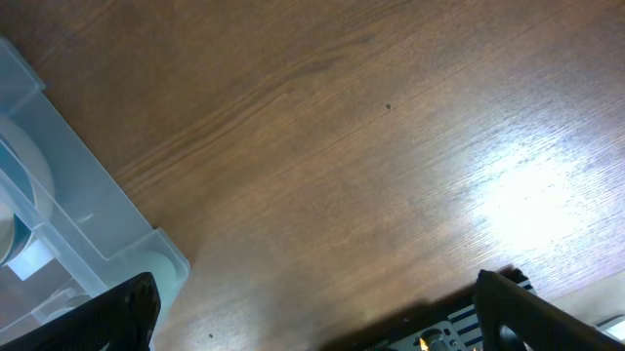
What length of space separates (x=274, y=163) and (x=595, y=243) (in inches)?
15.08

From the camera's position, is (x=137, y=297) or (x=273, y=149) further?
(x=273, y=149)

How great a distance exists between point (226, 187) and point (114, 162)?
13.7 cm

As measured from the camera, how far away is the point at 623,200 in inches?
13.81

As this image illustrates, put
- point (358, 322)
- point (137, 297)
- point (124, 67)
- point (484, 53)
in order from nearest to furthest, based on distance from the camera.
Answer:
point (137, 297), point (484, 53), point (124, 67), point (358, 322)

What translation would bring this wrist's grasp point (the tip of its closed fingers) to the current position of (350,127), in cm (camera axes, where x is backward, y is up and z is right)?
(-25.4, 8.7, 4.5)

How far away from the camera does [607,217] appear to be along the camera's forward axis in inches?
14.03

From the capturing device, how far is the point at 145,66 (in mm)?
346

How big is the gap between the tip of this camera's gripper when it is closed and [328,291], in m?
0.33

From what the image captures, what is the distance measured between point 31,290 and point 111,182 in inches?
8.25

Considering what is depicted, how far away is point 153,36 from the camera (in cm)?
33.8

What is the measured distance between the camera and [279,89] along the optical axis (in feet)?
1.13

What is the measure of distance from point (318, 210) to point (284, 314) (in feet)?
0.50

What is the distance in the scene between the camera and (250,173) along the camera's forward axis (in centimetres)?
36.9

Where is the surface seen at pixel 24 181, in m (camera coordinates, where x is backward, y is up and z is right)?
(-0.312, -0.007, -0.283)

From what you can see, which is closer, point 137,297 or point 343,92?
point 137,297

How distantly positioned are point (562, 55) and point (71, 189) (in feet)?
1.87

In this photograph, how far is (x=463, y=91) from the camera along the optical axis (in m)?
0.33

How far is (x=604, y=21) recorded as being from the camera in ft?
1.01

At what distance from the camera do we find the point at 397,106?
34.1 cm

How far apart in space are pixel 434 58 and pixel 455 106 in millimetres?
56

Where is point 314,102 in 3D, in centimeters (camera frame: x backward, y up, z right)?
(-34.5, 7.8, 0.6)

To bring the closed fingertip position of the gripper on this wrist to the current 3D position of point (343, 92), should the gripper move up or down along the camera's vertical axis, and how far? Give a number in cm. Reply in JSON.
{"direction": "up", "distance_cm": 12.3}

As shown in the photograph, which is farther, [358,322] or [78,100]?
[358,322]

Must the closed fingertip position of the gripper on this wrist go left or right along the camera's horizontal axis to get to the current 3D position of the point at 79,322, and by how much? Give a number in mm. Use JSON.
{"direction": "left", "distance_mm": 49}

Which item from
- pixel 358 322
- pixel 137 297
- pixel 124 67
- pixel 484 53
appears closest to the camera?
pixel 137 297

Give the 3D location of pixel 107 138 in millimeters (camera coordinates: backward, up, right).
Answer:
(-369, 42, -237)
